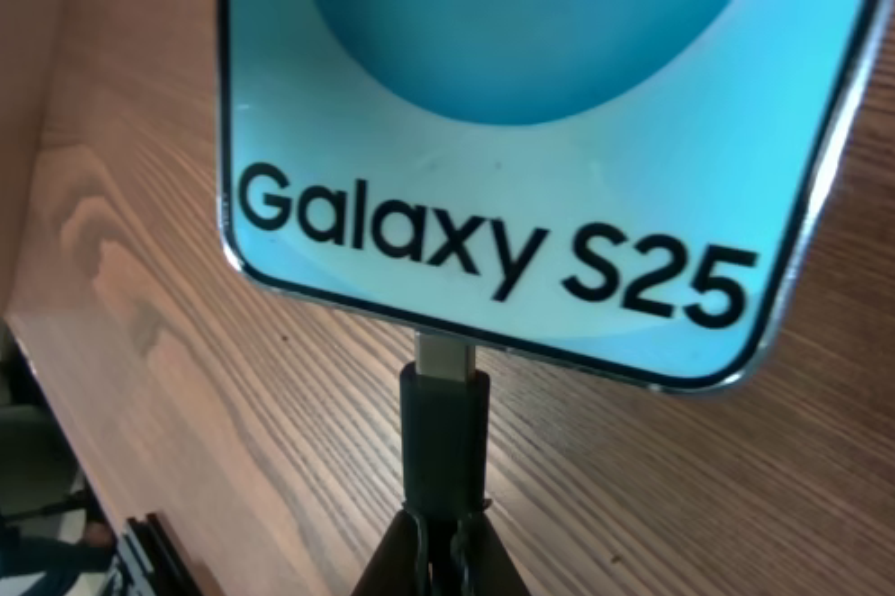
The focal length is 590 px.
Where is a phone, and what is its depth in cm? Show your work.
Position in the image: (528, 171)
Edge pixels: (220, 195), (825, 195)
Apparent span = 825 - 220 = 605 px
Real span ≈ 7.1 cm
Depth = focal length * real span / apparent span = 590 * 7.1 / 605 = 6.9 cm
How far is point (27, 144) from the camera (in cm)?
57.7
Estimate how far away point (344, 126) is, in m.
0.070
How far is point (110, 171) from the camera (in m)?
0.467
